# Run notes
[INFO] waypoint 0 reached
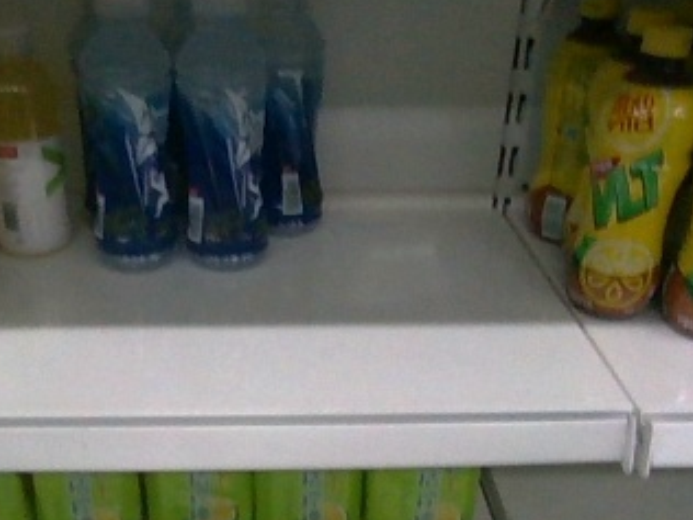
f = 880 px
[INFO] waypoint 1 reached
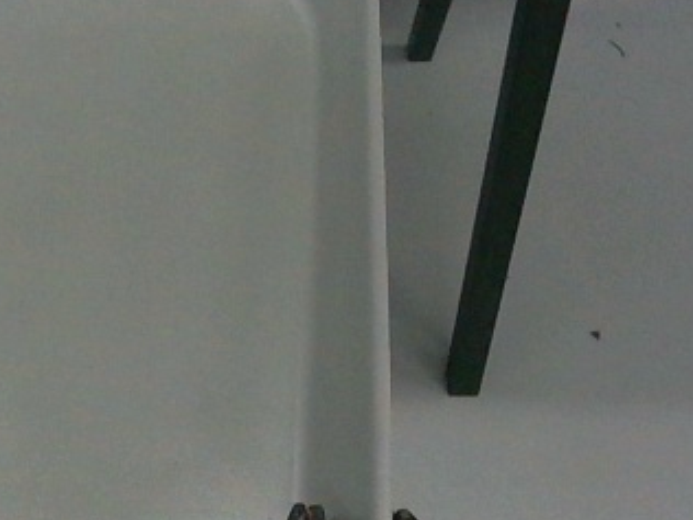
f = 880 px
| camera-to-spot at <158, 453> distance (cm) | 11 |
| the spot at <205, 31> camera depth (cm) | 15 |
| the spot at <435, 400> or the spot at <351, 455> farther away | spot at <435, 400> |
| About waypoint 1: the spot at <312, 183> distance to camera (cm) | 14 |
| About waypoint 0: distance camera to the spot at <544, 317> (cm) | 66 |
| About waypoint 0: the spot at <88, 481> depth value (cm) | 71 |
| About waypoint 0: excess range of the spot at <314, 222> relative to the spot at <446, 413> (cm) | 25 |
